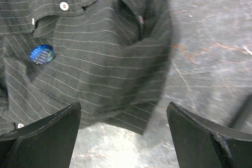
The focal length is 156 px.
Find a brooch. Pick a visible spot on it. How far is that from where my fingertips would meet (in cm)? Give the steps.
Where the fingertips would meet: pixel (123, 104), depth ≈ 15.0 cm
Brooch: pixel (41, 54), depth ≈ 27.3 cm
Ahead = object depth - fingertip depth = 27.3 - 15.0 = 12.3 cm
Right of the fingertips ≈ -14.5 cm
Down from the fingertips ≈ -7.5 cm
Distance = √(ahead² + right² + down²) = √(12.3² + (-14.5)² + (-7.5)²) = 20.4 cm
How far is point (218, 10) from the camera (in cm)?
19.6
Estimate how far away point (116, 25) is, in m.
0.16
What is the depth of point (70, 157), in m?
0.12
